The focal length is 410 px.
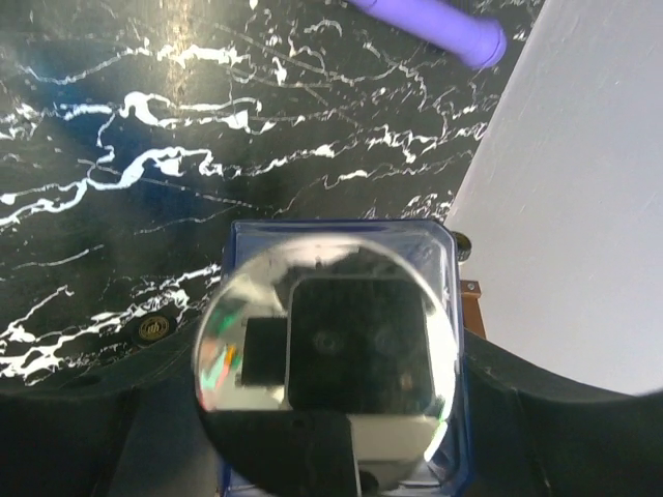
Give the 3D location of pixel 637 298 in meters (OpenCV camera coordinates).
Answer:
(0.423, 0.064, 0.556)

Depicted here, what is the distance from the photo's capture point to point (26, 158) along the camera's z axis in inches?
8.98

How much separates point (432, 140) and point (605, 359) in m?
0.425

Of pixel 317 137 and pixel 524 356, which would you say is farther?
pixel 524 356

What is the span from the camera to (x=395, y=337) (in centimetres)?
8.6

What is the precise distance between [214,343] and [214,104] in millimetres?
245

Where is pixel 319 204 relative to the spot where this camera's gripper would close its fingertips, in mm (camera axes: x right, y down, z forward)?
(-12, -72, 293)

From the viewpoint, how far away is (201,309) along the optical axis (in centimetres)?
40.7

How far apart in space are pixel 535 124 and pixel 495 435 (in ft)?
2.030

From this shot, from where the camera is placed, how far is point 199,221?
1.119ft

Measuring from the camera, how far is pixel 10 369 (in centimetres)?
29.8

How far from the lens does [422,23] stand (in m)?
0.340

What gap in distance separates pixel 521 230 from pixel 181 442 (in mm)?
658

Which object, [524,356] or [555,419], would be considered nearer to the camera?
[555,419]

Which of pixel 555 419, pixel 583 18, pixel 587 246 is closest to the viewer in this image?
pixel 555 419

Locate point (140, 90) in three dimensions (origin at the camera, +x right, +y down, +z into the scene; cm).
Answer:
(-11.9, -10.0, 24.9)

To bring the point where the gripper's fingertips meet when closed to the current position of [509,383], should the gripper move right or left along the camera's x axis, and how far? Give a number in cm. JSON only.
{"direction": "right", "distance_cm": 3.4}

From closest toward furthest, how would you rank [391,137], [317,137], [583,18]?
1. [317,137]
2. [391,137]
3. [583,18]

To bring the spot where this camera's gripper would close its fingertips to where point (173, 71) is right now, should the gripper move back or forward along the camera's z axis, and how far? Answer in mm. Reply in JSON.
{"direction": "forward", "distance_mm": 107}

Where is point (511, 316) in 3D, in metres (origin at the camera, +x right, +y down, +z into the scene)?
(0.309, 0.110, 0.699)

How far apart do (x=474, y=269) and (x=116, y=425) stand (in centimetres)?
72.5

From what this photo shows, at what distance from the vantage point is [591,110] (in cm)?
53.3

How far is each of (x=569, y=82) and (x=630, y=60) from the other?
0.221ft

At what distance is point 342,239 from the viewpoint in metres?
0.095

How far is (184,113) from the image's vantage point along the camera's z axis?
278mm

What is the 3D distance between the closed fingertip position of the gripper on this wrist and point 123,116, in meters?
0.195

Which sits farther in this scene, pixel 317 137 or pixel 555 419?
pixel 317 137
